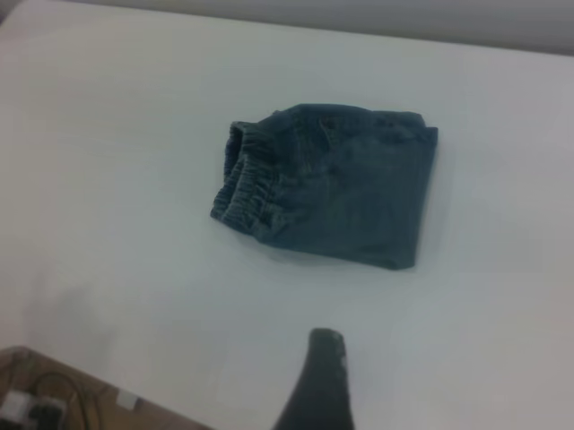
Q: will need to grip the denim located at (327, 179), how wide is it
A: 25.7 cm
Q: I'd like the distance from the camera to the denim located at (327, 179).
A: 65.8 cm
